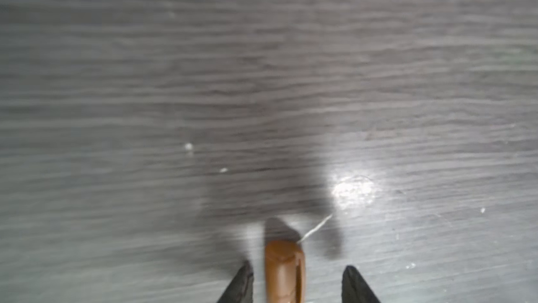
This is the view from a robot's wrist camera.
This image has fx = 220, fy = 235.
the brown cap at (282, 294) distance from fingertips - 9 mm
